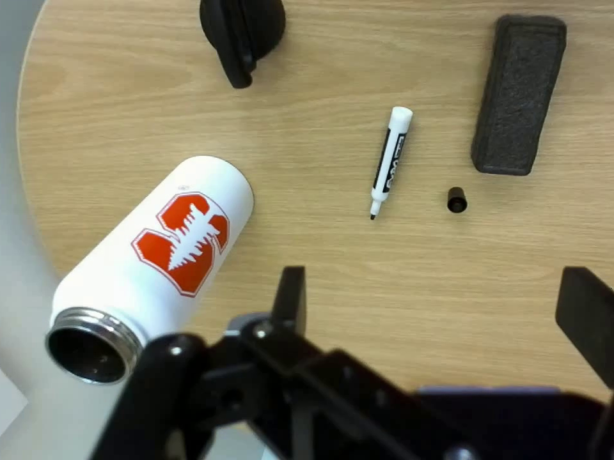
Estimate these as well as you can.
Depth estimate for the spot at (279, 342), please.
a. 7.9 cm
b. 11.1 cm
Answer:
b. 11.1 cm
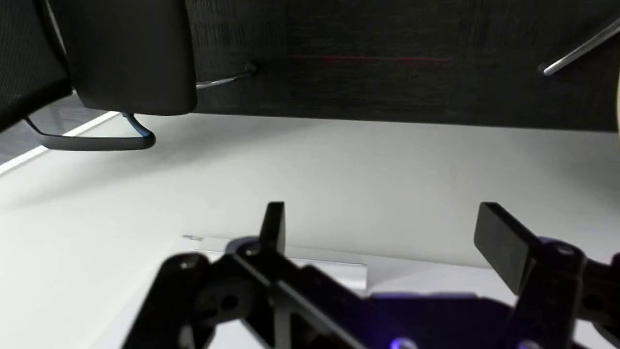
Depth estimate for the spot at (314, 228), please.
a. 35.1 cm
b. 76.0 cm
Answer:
b. 76.0 cm
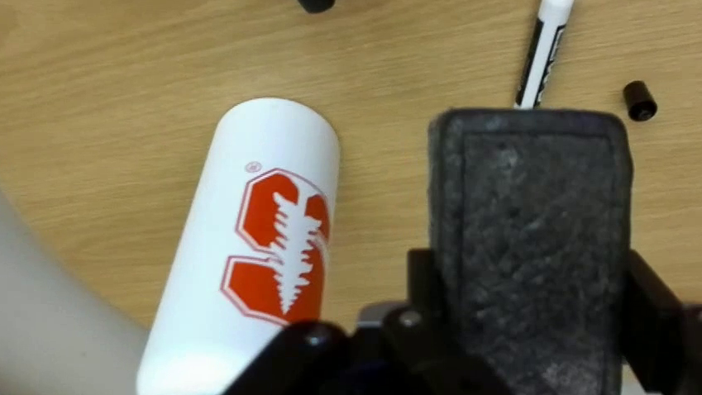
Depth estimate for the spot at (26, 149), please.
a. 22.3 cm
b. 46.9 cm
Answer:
b. 46.9 cm
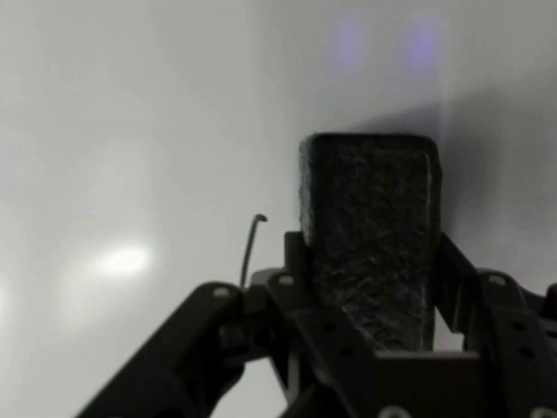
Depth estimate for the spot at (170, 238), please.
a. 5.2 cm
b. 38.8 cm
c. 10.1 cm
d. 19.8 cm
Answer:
d. 19.8 cm
